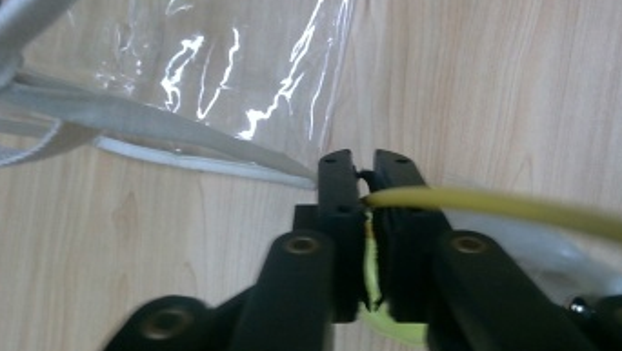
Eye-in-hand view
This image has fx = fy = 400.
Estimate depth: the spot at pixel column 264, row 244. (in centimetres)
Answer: about 29.1 centimetres
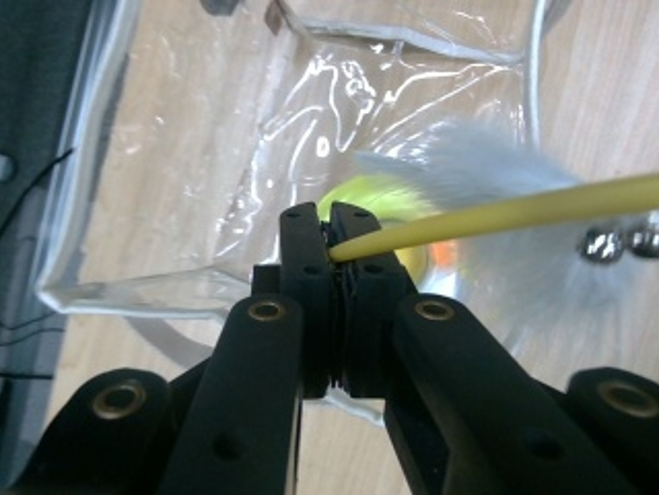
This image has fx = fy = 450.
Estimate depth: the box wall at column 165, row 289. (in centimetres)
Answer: about 42.2 centimetres
